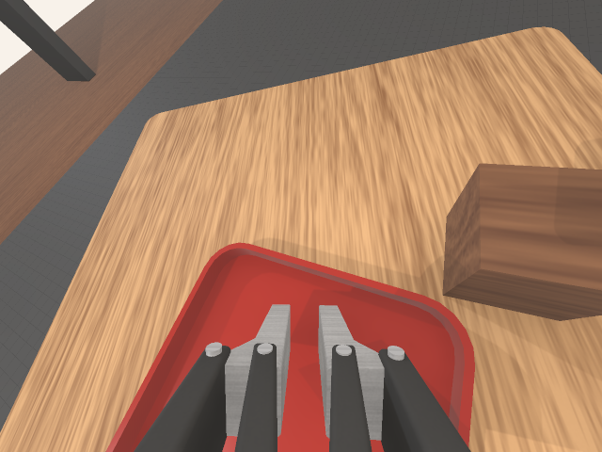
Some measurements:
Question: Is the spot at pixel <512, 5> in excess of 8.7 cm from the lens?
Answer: Yep.

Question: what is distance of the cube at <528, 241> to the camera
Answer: The cube at <528, 241> has a depth from the camera of 7.4 cm.

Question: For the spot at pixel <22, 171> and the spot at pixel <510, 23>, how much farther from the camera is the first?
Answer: Along the optical axis, the spot at pixel <22, 171> is offset behind the spot at pixel <510, 23> by 136.2 cm.

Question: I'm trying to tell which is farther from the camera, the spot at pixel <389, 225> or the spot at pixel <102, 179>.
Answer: Comparing how far the spot at pixel <389, 225> and the spot at pixel <102, 179> are from the camera, the farther is the spot at pixel <102, 179>.

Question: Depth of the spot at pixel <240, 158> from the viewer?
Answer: The distance between the camera and the spot at pixel <240, 158> comes out to 18.7 cm.

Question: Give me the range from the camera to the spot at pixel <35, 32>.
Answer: From the look of it, the spot at pixel <35, 32> is 168.3 cm from the camera.

